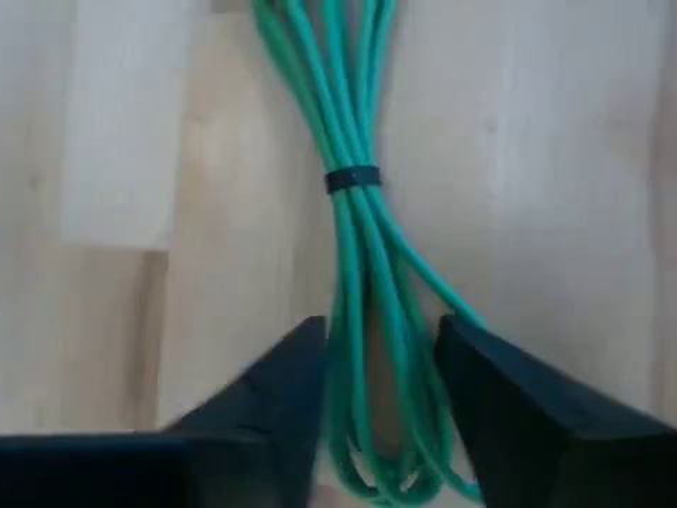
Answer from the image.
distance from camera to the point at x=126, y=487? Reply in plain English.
The point at x=126, y=487 lies at roughly 3.5 cm from the camera.

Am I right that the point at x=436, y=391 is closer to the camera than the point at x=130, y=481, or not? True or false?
False

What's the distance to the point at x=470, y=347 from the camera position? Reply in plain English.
The point at x=470, y=347 is at a depth of 8.7 cm.

